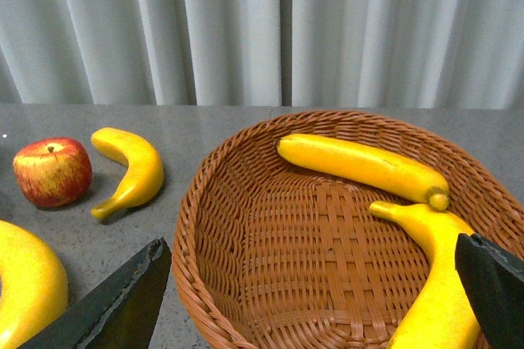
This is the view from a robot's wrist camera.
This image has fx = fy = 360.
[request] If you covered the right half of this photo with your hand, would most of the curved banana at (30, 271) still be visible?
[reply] yes
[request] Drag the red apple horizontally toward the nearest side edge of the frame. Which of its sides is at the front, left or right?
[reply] left
